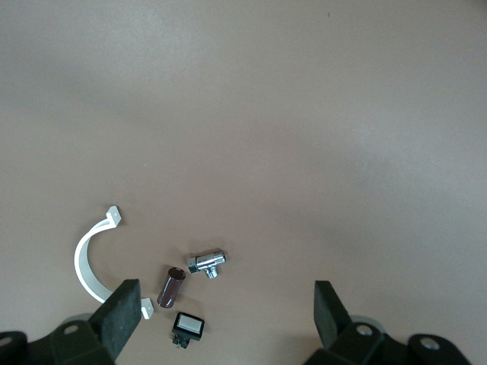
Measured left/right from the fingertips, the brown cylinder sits 0.101 m to the left.
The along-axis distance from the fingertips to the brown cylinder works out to 0.299 m.
